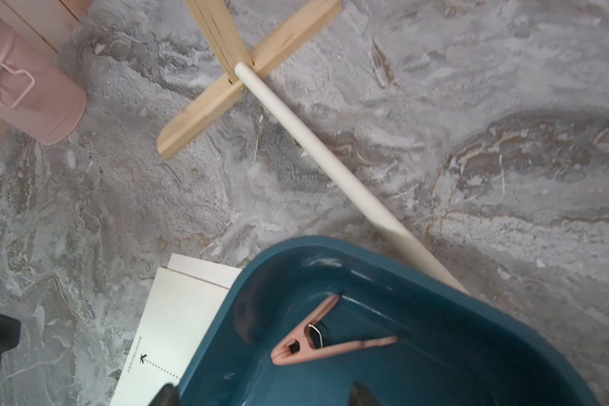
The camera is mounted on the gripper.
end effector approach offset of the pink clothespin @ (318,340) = 91 millimetres
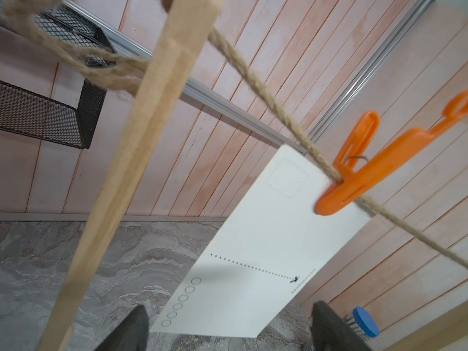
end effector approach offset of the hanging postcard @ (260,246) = 39 millimetres
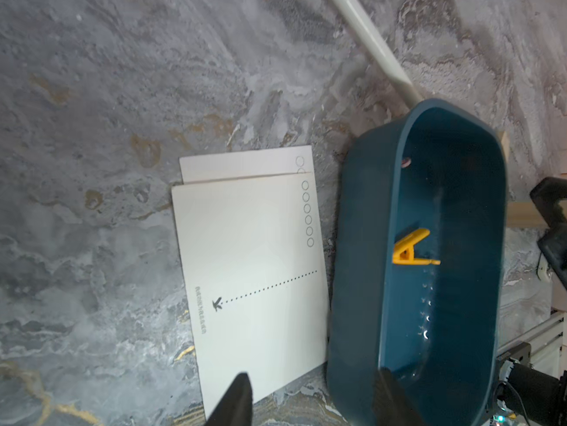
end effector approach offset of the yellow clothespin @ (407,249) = 166 millimetres
